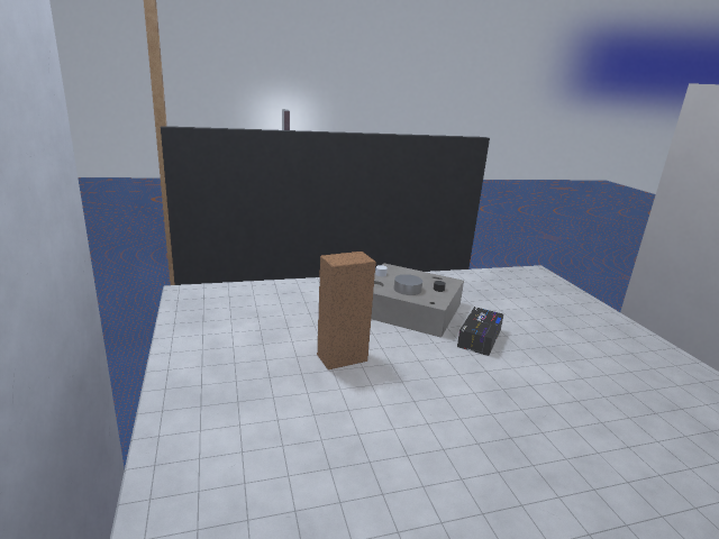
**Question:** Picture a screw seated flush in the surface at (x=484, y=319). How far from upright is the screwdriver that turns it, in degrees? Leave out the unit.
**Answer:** 0

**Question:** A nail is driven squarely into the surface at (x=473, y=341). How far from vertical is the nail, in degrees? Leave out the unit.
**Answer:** 90

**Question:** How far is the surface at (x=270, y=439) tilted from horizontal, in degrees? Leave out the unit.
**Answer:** 0

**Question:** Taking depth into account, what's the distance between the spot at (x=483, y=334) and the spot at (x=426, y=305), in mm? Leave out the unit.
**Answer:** 82

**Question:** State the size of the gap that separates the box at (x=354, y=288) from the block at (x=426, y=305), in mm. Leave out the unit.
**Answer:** 80

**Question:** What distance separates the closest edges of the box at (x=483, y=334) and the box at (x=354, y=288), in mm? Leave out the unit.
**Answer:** 124

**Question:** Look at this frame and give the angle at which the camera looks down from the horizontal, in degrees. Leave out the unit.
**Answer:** 22

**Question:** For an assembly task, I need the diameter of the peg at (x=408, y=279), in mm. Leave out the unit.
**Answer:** 40

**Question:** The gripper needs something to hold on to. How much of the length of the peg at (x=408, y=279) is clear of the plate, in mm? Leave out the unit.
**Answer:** 15

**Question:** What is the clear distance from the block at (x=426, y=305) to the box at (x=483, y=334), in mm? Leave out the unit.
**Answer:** 25

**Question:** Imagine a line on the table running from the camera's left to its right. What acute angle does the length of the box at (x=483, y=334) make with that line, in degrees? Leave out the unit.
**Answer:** 64

